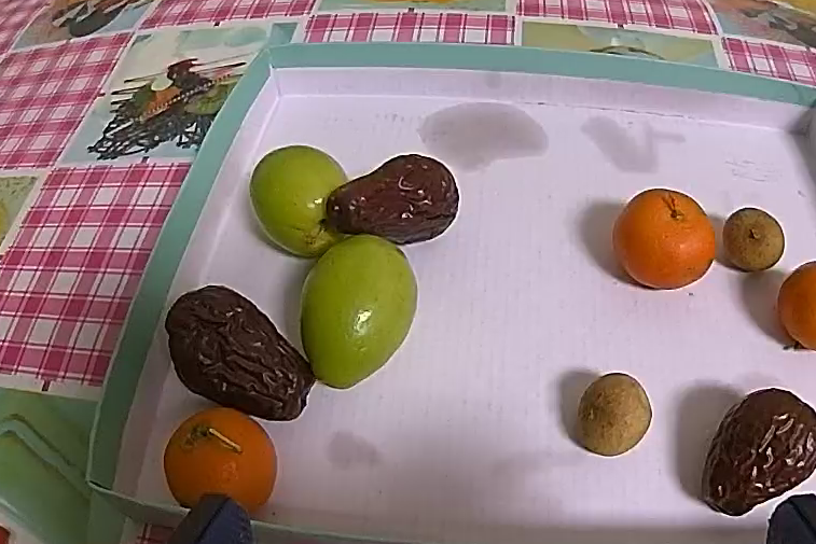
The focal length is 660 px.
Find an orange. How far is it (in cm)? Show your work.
Position in the image: (666, 245)
Edge pixels: (612, 238), (715, 238)
Apparent span = 715 - 612 = 103 px
Real span ≈ 3.9 cm
Depth = focal length · real span / apparent span = 660 · 3.9 / 103 = 25.0 cm
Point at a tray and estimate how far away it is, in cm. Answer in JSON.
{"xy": [451, 449], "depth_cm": 21.6}
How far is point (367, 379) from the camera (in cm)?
22.9
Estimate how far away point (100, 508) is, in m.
0.195
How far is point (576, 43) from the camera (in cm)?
34.7
